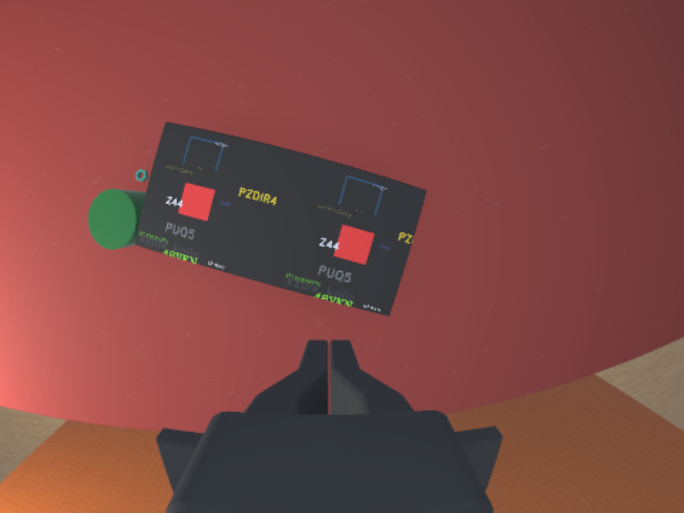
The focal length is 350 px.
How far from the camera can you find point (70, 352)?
27.4 centimetres

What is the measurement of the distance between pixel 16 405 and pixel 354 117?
0.515 metres

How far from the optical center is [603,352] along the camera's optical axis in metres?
0.322

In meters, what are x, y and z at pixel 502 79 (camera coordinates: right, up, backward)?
(0.151, 0.164, -0.275)

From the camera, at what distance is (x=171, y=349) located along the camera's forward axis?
0.925ft

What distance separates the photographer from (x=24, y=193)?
0.250 m

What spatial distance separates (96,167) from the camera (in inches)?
10.07

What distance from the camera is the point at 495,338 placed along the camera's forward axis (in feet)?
0.999

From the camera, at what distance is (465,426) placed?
724 mm

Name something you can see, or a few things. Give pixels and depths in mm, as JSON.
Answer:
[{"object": "cylinder", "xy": [116, 217], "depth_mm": 218}, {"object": "box", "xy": [280, 217], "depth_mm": 214}]

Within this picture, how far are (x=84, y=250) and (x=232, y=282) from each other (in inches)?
5.96

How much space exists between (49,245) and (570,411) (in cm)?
103.8

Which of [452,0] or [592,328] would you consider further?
[592,328]

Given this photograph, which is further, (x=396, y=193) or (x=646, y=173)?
(x=646, y=173)

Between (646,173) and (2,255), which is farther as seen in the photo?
(646,173)

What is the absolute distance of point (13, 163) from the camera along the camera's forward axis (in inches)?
9.59

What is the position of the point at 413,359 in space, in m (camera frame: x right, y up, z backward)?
(0.065, -0.092, -0.300)

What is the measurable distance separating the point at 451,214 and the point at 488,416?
682 mm
